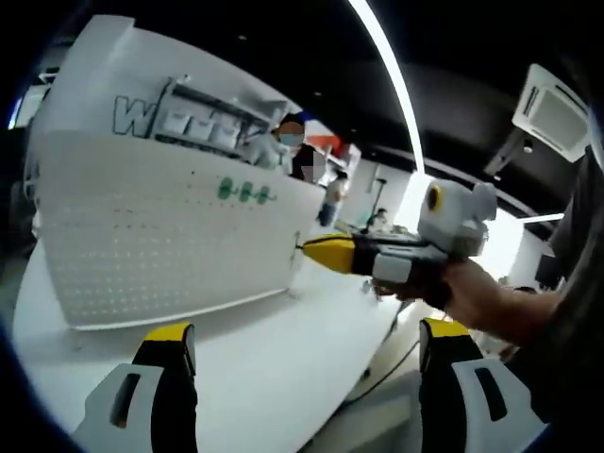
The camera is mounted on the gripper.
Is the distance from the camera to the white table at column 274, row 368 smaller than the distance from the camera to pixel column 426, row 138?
Yes.
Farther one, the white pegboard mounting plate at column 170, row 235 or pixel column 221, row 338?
Pixel column 221, row 338 is deeper.
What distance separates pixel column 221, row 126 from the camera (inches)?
Its depth is about 76.6 in.
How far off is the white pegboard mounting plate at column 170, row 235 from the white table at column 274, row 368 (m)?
I'd say 0.341 m.
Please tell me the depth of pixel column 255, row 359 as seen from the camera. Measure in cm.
Pixel column 255, row 359 sits about 36.2 cm away.
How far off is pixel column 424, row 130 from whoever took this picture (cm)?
I'd say 281.1 cm.
